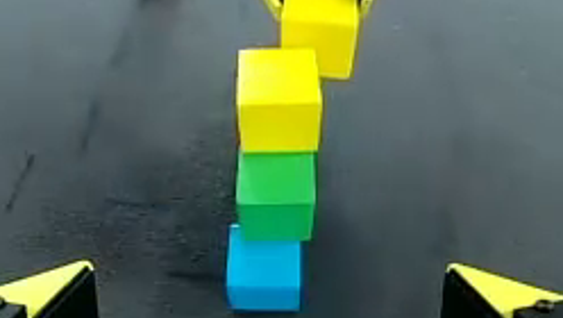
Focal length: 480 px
**I'm curious, is the end blue cube @ [262, 269] wider than 50 mm?
1) No
2) Yes**
1)

**From this view, does the green cube @ [273, 187] appear wider than 70 mm?
1) No
2) Yes**
1)

**what move in the camera's directions, left/right, up/down and forward/back, gets the end blue cube @ [262, 269] to where the green cube @ [273, 187] is?
1) right: 5 mm, up: 36 mm, back: 4 mm
2) right: 5 mm, down: 36 mm, back: 4 mm**
1)

